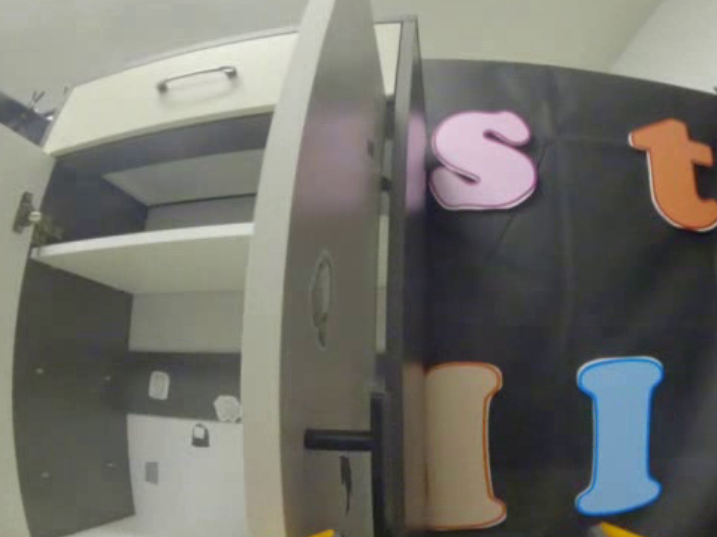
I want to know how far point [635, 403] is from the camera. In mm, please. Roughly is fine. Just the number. 647
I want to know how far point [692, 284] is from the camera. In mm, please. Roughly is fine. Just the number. 682
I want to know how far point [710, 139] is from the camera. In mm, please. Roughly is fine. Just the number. 769
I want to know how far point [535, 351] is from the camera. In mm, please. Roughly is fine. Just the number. 713
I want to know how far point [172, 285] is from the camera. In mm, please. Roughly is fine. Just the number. 717
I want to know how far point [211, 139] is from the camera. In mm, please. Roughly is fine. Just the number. 597
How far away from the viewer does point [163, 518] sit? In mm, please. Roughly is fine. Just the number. 655
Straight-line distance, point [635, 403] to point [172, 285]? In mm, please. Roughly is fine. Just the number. 779
